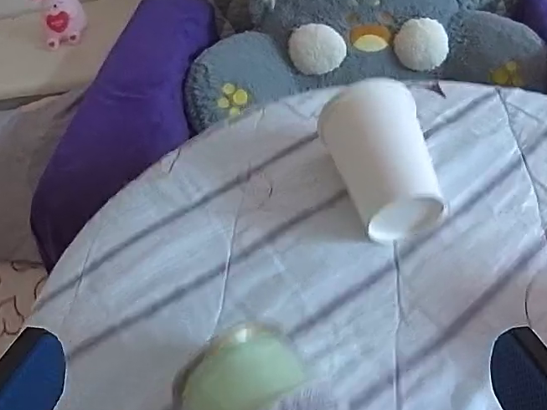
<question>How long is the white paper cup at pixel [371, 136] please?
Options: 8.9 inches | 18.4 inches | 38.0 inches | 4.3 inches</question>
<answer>4.3 inches</answer>
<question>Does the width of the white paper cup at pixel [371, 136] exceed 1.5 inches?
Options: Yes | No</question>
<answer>Yes</answer>
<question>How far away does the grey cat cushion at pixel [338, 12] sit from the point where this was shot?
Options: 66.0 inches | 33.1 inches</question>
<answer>33.1 inches</answer>
